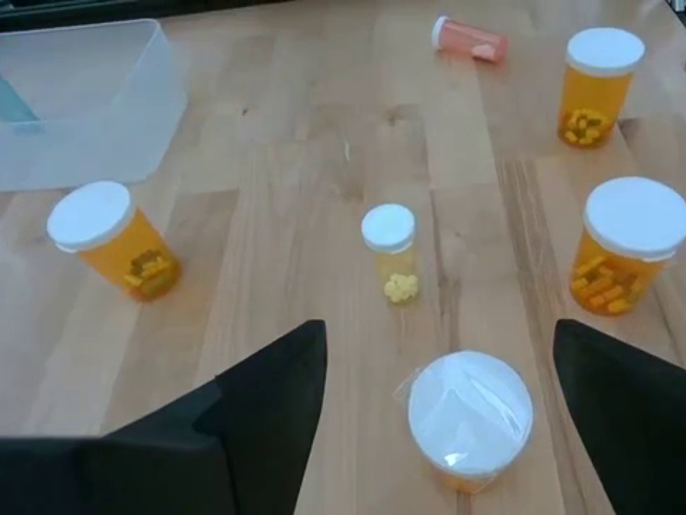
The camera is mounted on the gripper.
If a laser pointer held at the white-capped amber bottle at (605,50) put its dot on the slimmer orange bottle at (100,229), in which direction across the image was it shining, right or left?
Left
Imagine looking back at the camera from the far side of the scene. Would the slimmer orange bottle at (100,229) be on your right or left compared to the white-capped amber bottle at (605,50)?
Right
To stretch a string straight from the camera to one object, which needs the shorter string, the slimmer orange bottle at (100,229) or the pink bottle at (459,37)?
The slimmer orange bottle
